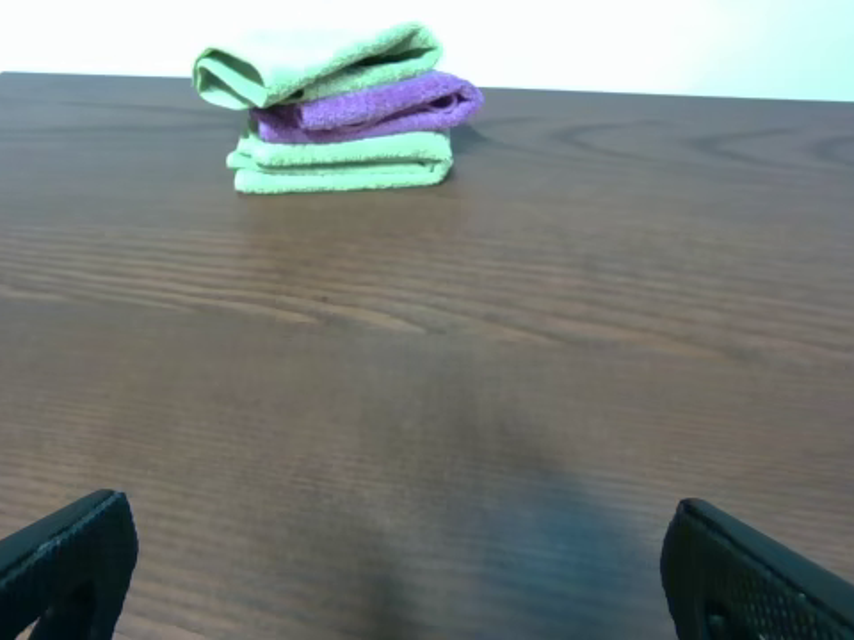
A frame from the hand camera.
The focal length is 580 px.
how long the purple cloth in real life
16.2 cm
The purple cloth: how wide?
3.3 cm
